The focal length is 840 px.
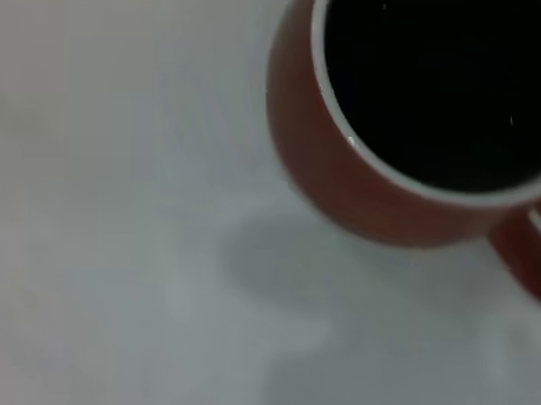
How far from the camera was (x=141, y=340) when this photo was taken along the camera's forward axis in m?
0.234

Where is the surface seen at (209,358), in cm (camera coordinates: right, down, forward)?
(-1.7, 4.4, 23.4)

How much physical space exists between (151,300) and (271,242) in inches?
1.47

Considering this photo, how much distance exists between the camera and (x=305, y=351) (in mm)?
237

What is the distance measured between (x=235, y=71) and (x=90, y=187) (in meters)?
0.052

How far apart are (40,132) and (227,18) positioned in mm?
61

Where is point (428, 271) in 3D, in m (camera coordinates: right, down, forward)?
(0.046, 0.020, 0.244)

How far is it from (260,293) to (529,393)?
3.29 inches

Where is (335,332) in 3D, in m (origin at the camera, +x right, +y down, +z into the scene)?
(0.019, 0.037, 0.239)

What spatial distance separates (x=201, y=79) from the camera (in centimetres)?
24.3

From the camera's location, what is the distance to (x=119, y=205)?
238 millimetres

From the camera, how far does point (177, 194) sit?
23.9 cm

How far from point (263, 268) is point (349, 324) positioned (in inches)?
1.16

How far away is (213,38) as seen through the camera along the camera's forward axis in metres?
0.245

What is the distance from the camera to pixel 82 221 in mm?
236

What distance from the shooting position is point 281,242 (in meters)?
0.241

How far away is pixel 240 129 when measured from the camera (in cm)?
24.3

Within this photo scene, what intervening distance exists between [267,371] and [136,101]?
0.276 ft
